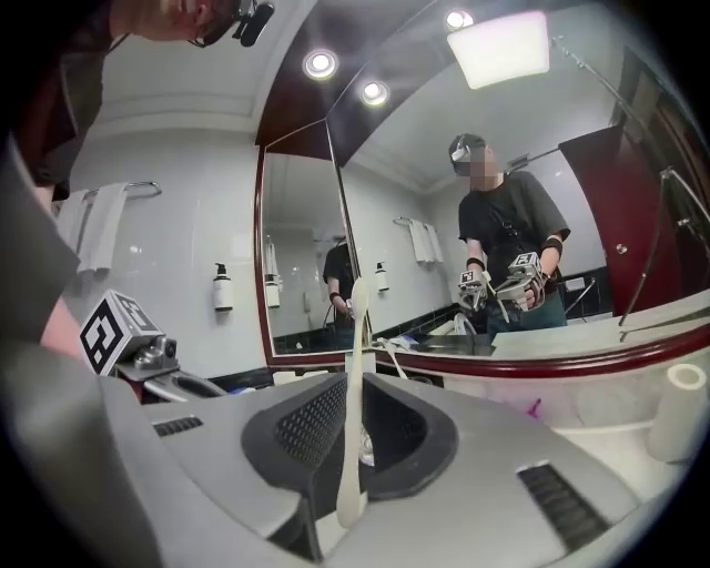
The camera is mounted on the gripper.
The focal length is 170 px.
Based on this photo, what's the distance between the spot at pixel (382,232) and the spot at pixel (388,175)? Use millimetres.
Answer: 669 millimeters
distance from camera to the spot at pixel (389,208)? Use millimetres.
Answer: 1232 millimeters
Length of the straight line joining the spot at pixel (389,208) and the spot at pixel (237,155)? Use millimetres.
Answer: 1064 millimeters
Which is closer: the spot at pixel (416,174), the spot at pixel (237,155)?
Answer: the spot at pixel (237,155)
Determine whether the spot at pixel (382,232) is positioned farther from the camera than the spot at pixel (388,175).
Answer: no
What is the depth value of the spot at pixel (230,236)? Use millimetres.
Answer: 555 millimeters
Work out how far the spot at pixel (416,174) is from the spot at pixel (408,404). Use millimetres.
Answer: 1889 millimeters
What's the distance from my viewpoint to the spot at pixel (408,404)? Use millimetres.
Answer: 62 millimeters
